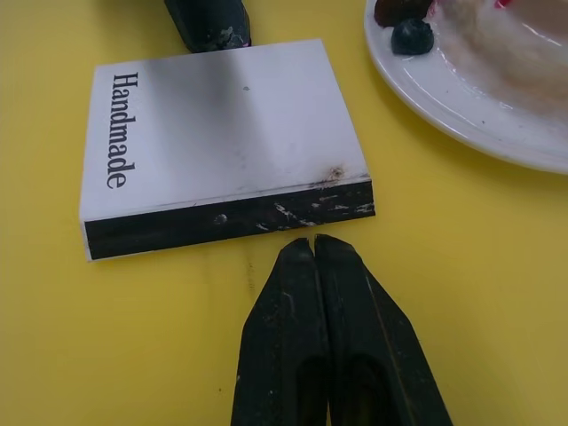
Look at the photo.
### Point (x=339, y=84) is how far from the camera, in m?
0.128 metres

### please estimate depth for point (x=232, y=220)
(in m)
0.101 metres

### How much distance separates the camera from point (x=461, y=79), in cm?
11.0 centimetres

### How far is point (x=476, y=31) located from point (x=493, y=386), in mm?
100 millimetres

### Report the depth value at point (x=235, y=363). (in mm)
86 millimetres

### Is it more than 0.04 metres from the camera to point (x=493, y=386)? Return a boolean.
True

